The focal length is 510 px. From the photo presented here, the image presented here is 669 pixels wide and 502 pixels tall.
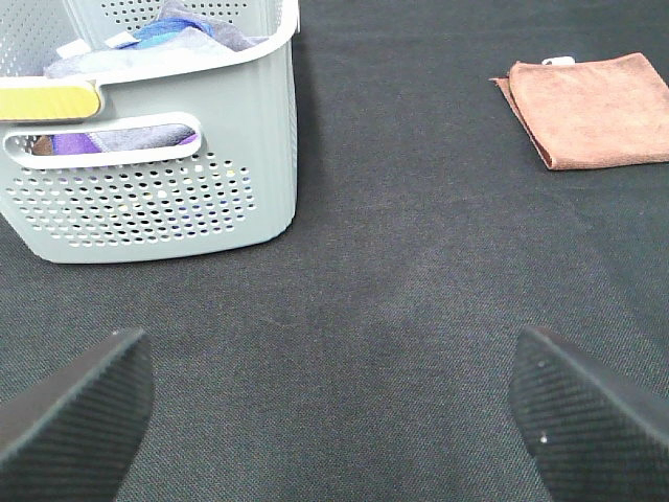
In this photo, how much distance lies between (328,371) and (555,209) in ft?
0.819

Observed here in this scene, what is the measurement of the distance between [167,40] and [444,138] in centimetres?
28.5

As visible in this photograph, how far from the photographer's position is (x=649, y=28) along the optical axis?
0.637 metres

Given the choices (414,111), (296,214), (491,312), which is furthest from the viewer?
(414,111)

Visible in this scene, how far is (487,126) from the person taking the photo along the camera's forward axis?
20.94 inches

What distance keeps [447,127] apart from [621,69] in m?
0.211

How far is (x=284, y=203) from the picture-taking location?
41.3 centimetres

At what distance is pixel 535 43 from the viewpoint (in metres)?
0.624

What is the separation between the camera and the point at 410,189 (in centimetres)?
47.6

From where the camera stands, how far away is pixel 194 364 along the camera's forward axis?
1.219 feet

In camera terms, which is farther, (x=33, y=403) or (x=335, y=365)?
(x=335, y=365)

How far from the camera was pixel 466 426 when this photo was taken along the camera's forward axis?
34.0cm

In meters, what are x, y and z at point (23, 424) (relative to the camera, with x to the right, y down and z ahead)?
(-0.045, 0.028, 0.075)

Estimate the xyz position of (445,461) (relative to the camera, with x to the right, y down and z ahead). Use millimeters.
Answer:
(71, 146, 326)

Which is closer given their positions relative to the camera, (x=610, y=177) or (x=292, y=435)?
(x=292, y=435)

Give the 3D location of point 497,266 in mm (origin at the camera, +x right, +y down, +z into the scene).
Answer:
(133, 31, 420)

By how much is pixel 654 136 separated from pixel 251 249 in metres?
0.399

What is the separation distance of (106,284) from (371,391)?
0.745ft

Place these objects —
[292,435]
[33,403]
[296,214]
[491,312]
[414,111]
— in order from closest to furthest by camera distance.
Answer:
[33,403] < [292,435] < [491,312] < [296,214] < [414,111]

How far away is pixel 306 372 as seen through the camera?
0.365 metres

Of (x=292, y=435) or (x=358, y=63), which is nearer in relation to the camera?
(x=292, y=435)

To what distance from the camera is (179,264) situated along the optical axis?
16.83 inches

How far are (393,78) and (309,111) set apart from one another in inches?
4.34
